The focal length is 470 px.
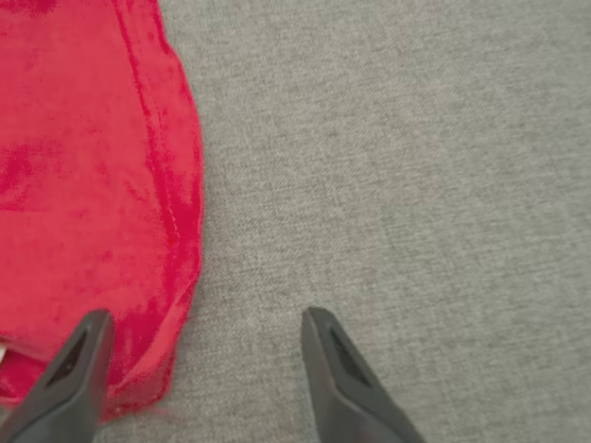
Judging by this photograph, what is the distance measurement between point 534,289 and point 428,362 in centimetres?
3.5

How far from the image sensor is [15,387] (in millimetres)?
95

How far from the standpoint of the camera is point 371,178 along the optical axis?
0.142 m

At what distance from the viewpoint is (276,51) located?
0.166m

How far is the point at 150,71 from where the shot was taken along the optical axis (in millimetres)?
150

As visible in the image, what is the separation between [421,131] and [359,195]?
3.0 centimetres

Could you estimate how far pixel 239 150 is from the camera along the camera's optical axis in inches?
5.60

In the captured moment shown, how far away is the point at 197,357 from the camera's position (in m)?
0.109

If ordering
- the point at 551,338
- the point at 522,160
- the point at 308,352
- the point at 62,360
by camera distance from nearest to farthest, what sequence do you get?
the point at 62,360, the point at 308,352, the point at 551,338, the point at 522,160

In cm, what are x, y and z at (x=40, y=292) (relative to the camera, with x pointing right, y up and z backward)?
(-6.2, -1.7, -10.4)

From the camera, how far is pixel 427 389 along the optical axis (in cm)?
11.3

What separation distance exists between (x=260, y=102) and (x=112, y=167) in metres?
0.051

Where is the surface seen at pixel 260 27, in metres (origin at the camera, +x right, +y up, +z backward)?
(-0.013, 0.067, -0.172)

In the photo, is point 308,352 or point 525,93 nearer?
point 308,352

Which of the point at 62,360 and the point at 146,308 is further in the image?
the point at 146,308

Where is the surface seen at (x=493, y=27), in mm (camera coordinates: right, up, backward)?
(64, 63, -178)

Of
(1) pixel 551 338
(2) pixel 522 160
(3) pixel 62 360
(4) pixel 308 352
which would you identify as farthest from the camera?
(2) pixel 522 160

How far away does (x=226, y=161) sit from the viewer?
14.0 centimetres

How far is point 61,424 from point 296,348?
0.060m

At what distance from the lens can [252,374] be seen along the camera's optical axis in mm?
109

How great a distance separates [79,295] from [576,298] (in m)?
0.124

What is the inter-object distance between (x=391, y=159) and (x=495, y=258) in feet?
0.127
